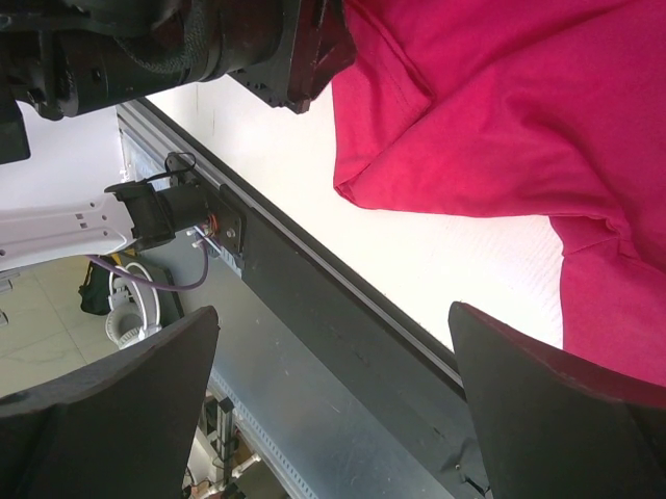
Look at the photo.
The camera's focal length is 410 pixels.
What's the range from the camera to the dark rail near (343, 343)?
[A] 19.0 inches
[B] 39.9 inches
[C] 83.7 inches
[A]

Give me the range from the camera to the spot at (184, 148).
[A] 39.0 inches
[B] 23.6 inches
[B]

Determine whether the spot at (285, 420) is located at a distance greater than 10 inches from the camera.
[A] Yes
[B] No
[A]

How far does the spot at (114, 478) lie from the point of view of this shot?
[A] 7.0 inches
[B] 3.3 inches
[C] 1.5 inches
[B]

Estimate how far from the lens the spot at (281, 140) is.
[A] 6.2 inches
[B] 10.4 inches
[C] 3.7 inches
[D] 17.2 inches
[D]

